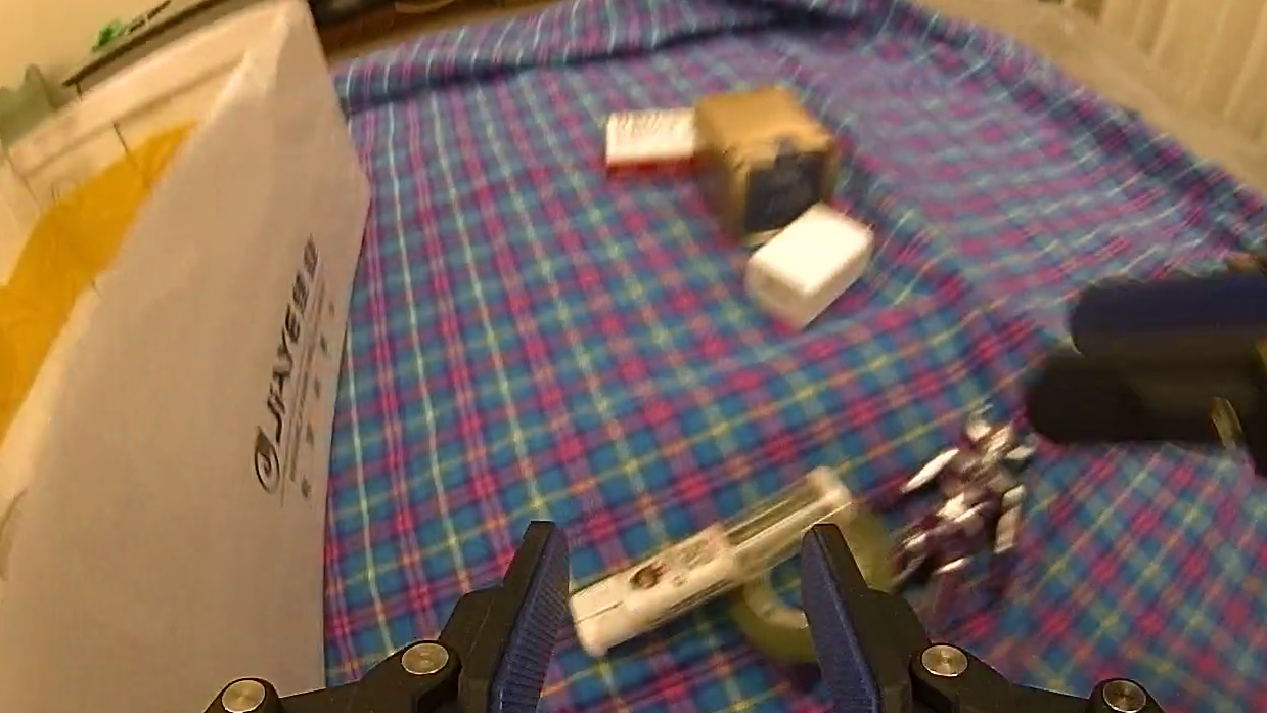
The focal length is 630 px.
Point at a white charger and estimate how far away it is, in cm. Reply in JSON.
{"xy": [810, 266], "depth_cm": 22.5}
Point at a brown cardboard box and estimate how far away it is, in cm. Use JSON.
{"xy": [763, 158], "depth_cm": 23.1}
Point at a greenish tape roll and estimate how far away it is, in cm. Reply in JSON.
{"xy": [774, 613], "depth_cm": 15.6}
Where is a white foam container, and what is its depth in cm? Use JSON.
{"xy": [166, 413], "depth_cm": 10.6}
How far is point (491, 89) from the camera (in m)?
0.364
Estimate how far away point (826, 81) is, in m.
0.342
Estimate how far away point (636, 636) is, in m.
0.165
